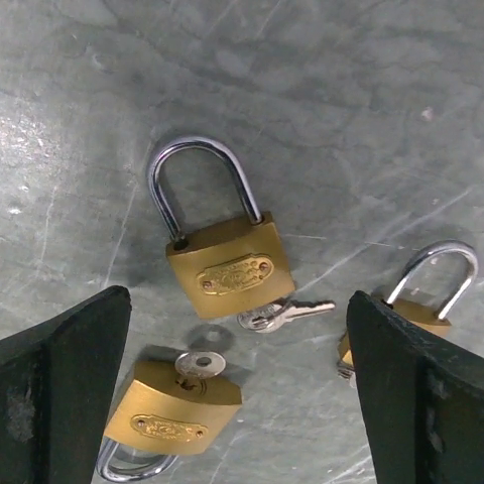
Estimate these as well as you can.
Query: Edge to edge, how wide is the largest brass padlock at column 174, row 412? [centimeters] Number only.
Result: 4.5
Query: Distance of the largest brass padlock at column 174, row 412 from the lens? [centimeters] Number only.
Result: 17.6
